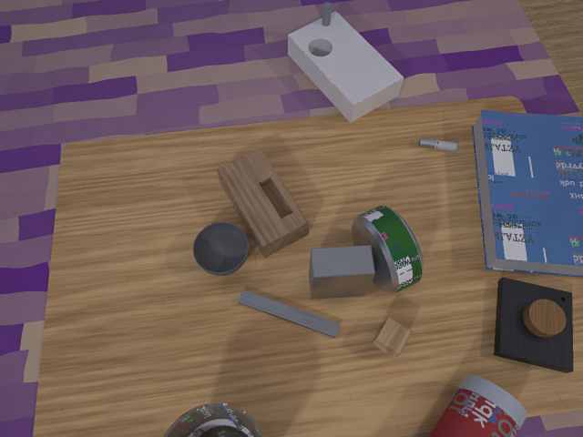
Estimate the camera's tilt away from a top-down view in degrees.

26

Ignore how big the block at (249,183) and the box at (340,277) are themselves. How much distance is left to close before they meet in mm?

39

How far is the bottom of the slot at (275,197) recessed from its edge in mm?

11

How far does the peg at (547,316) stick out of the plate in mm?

13

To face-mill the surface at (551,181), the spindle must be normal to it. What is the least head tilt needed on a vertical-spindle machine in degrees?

0

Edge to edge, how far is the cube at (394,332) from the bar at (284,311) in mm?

36

